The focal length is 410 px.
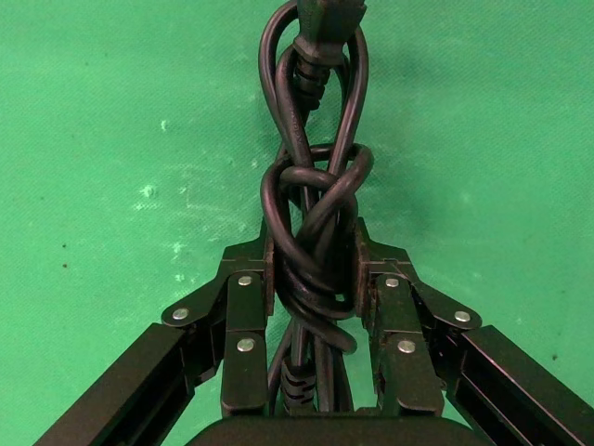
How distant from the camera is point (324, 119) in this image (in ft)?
0.569

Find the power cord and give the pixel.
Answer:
(314, 194)

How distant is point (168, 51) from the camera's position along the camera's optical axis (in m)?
0.174

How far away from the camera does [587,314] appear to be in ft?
0.596

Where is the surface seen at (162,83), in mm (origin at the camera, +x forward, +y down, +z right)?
(176, -61, -59)

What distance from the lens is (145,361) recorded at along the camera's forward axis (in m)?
0.091

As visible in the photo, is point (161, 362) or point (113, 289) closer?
point (161, 362)

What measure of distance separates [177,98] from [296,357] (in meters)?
0.120

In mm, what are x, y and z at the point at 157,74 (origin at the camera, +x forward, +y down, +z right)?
(175, -65, -61)

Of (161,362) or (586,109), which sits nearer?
(161,362)

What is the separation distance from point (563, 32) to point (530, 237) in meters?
0.086

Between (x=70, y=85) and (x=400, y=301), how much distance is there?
0.167 metres

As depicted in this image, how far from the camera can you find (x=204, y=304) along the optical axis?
0.114 m

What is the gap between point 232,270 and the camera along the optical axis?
0.128m

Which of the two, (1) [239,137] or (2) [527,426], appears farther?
(1) [239,137]

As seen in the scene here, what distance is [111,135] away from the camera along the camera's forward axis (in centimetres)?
17.9

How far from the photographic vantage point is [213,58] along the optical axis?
0.569 feet

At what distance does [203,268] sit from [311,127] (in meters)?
0.079
